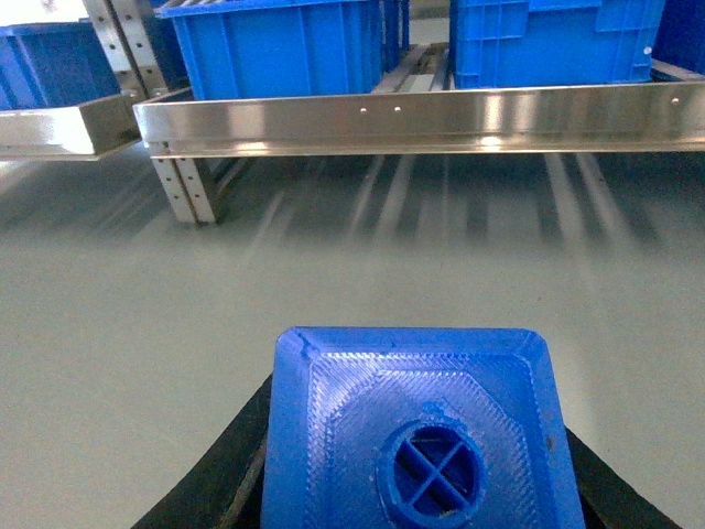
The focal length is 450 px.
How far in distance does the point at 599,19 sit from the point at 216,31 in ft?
2.05

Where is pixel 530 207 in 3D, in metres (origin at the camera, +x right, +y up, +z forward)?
(0.423, 0.170, 1.112)

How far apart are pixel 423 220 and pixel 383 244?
0.432 ft

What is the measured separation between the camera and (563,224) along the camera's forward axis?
1.04 meters

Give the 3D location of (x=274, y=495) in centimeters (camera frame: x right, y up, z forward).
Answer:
(-1.2, -3.1, 6.2)

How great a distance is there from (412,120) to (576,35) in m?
0.29

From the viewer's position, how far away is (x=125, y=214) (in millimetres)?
1342

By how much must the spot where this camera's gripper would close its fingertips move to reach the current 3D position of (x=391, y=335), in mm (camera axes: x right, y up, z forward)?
(-4, 13, -30)

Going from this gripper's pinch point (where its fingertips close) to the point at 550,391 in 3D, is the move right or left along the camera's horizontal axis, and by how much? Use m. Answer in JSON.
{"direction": "right", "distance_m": 0.020}

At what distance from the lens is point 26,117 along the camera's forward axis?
0.92 meters

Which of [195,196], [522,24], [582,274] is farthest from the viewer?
[195,196]

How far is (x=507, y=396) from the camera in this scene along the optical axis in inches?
2.60

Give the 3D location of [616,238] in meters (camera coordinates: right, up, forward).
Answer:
(0.566, 0.082, 0.983)

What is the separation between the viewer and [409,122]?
29.94 inches

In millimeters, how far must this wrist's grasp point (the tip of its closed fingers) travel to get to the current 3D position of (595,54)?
830

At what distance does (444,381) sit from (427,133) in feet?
2.46

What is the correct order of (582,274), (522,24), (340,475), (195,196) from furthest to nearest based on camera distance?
(195,196), (582,274), (522,24), (340,475)

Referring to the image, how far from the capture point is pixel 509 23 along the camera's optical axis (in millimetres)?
720

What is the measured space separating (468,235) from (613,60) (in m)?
0.44

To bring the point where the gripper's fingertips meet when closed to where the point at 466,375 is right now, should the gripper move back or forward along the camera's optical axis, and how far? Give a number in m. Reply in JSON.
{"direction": "back", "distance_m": 0.034}

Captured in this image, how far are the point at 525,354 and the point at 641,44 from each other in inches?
34.03

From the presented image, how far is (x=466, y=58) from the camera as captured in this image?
0.77m

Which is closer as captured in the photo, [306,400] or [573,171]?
[306,400]

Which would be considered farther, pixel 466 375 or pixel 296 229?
pixel 296 229

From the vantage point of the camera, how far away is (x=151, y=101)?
871 millimetres

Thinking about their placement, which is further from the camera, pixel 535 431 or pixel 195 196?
pixel 195 196

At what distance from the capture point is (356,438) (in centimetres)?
6.4
